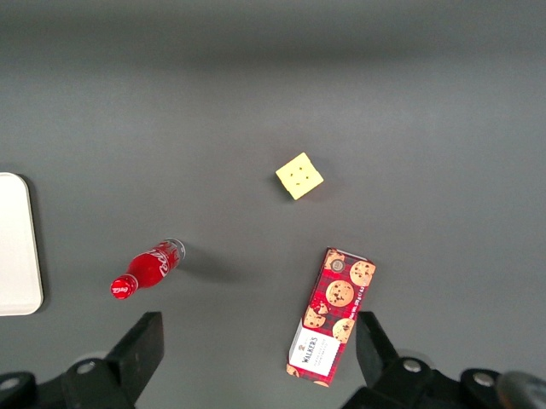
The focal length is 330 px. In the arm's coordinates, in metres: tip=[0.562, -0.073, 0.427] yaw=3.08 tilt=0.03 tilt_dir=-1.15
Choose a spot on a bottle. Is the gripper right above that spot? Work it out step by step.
Bottle: pixel (147, 268)
Spot straight below the gripper: (276, 209)
Offset right in the image ≈ -0.185 m
Offset up in the image ≈ -0.068 m
Image right, in the arm's axes = (cos(yaw), sin(yaw)) = (cos(3.08), sin(3.08)) = (-0.998, 0.062)
Image up, in the arm's axes = (-sin(yaw), cos(yaw)) = (-0.062, -0.998)
Move = offset right × image right + offset up × image up = -0.185 × (-0.998, 0.062) + (-0.068) × (-0.062, -0.998) = (0.189, 0.056) m
Target = tip + move = (0.562, -0.073) + (0.189, 0.056) = (0.751, -0.017) m
Distance to move = √(0.189² + 0.056²) = 0.197 m
Lined up (within 0.02 m)? 0.197 ≥ 0.02, so no
